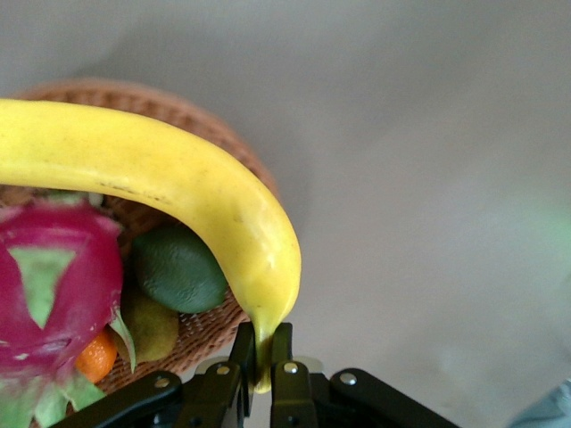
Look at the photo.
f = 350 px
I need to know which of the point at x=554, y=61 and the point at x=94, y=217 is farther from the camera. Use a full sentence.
Of the point at x=554, y=61 and the point at x=94, y=217, the one farther from the camera is the point at x=554, y=61.
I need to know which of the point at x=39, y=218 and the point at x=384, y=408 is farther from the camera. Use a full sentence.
Of the point at x=39, y=218 and the point at x=384, y=408, the one farther from the camera is the point at x=39, y=218.
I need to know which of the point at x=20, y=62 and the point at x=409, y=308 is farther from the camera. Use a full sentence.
Of the point at x=20, y=62 and the point at x=409, y=308, the one farther from the camera is the point at x=409, y=308.
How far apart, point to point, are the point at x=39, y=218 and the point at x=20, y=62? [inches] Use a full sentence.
Measured in 3D, the distance from the point at x=39, y=218 to the point at x=20, y=62 is 5.0 in.
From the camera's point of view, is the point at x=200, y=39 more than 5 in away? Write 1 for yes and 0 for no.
1
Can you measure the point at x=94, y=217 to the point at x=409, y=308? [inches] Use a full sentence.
The point at x=94, y=217 and the point at x=409, y=308 sit about 13.9 in from each other.
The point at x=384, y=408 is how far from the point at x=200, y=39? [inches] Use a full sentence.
The point at x=200, y=39 and the point at x=384, y=408 are 10.6 in apart.
